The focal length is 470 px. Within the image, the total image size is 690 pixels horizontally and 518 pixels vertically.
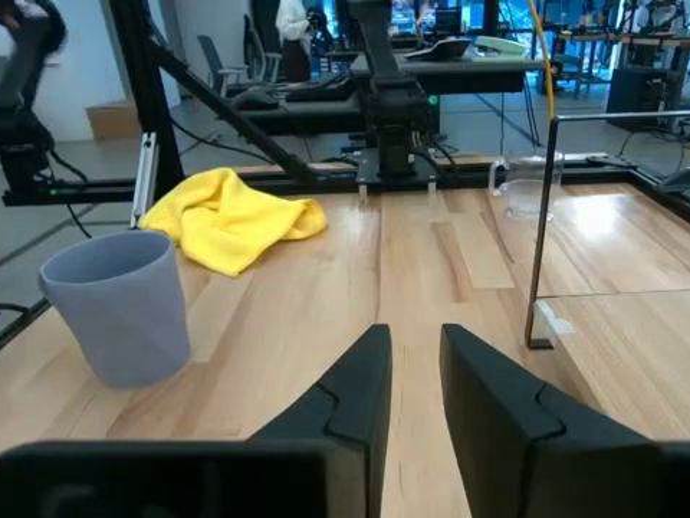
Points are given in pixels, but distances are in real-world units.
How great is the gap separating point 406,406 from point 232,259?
29.7 centimetres

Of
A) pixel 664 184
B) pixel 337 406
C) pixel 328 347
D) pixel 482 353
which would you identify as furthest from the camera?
pixel 664 184

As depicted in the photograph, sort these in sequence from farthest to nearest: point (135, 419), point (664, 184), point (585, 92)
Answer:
point (585, 92) > point (664, 184) > point (135, 419)

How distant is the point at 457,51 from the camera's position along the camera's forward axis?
3.894 feet

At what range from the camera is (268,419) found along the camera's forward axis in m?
0.335

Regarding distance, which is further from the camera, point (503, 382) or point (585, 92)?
point (585, 92)

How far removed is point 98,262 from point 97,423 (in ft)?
0.404

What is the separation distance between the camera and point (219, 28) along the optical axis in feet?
15.982

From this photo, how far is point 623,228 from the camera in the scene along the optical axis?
0.584 meters

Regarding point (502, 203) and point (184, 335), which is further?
point (502, 203)

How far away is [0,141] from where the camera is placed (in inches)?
32.41

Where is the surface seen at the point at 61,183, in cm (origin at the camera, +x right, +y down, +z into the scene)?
(-51.8, -13.8, 89.3)

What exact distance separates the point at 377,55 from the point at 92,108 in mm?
4314

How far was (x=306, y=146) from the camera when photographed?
1.186 m

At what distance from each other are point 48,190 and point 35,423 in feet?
2.127

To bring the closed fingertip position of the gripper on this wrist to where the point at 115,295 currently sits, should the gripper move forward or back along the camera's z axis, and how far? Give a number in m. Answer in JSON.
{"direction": "forward", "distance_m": 0.218}

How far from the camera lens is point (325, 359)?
0.391 meters

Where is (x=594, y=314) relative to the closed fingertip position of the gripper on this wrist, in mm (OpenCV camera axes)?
(164, 21, 220)

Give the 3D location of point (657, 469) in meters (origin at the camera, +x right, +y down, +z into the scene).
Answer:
(0.025, 0.017, 0.036)

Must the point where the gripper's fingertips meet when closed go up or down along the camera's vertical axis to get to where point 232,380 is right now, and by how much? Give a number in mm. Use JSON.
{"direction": "down", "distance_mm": 77}

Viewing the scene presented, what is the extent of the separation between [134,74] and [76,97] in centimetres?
437.8

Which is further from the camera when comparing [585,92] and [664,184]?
[585,92]

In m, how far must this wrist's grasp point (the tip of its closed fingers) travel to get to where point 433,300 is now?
0.361

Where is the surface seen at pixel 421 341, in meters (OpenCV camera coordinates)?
(0.067, 0.072, 0.401)

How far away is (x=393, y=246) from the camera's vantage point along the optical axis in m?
0.575

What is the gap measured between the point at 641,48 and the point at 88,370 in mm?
4620

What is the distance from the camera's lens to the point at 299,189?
2.577ft
